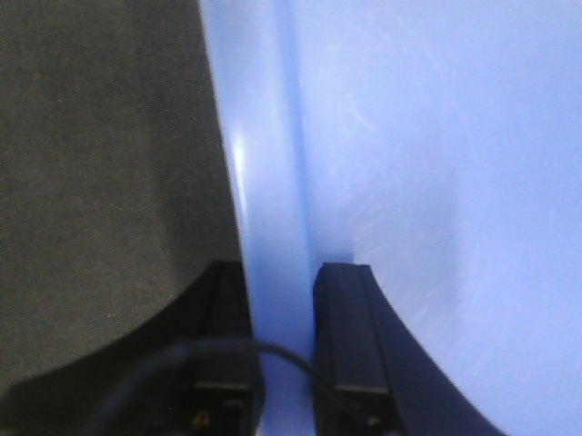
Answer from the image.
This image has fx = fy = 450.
Input: Tell me how far it is between point 272,123 and point 576,378. Answer in millimeters. No need to be exact.
Output: 132mm
Input: Find the distance between point 461,347 and point 73,67. Answer in millimeters. No need to be exact.
Output: 253mm
Input: Tell me the distance between the camera and point 265,17. Answer in millimeters. No need to be exact.
Output: 108mm
Input: Estimate the extra distance from the camera to point 73,67 compared with point 272,123. Answer in millimeters. No need to be exact.
Output: 165mm
Input: distance camera point 516,42
Answer in millimeters. No need to be exact.
Output: 128mm
Input: What's nearer the camera in this picture, point 576,378 or point 143,228?
Output: Point 576,378
Input: Give the depth of point 461,347 relative to the camera. Answer in millimeters. No need to be exact.
Output: 150mm
Input: What's the straight distance from point 265,17 over to point 516,42 (millimeters)? No need to be exact.
Output: 73mm
